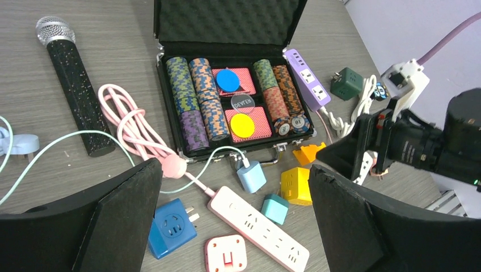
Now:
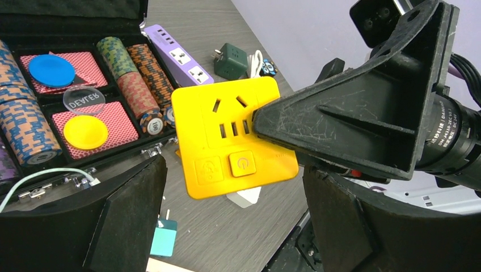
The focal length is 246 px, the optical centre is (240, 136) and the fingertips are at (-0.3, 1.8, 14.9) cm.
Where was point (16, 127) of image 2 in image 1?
[211, 116]
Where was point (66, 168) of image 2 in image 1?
[233, 147]
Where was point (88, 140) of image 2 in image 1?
[242, 131]
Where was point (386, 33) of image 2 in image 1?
out of view
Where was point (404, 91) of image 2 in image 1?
out of view
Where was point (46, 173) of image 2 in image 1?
[225, 148]
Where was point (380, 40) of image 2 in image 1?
out of view
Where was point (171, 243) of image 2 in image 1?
[283, 215]
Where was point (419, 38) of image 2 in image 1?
out of view
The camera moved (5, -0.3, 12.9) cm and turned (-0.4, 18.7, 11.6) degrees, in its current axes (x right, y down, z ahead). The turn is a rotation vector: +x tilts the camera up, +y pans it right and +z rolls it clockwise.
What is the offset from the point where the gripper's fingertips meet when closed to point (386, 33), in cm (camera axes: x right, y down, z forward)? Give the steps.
Same point in image 1: out of view, so can't triangulate
Estimated depth ~ 19.9 cm
Right of the camera ~ 12.0 cm
Down from the camera ~ -8.5 cm
From the fingertips = (right, down, depth) - fingertips = (12.0, -8.5, 19.9) - (-0.3, 1.8, 14.9) = (12.3, -10.3, 5.0) cm
Between the fingers? no
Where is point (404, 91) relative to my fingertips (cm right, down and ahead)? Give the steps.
Same point in image 1: out of view, so can't triangulate
Estimated depth ~ 13.4 cm
Right of the camera ~ 9.1 cm
Down from the camera ~ -2.5 cm
From the fingertips = (right, down, depth) - fingertips = (9.1, -2.5, 13.4) - (-0.3, 1.8, 14.9) = (9.4, -4.3, -1.5) cm
Between the fingers? no
